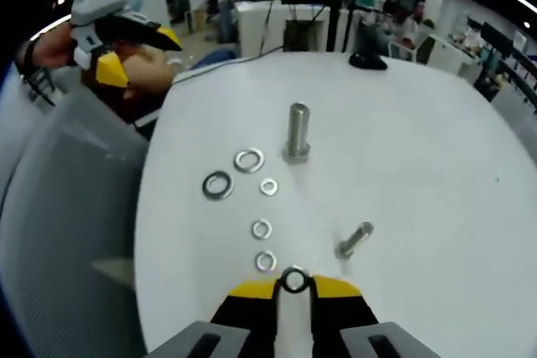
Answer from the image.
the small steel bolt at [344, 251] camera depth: 162 mm
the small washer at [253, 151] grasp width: 35 mm
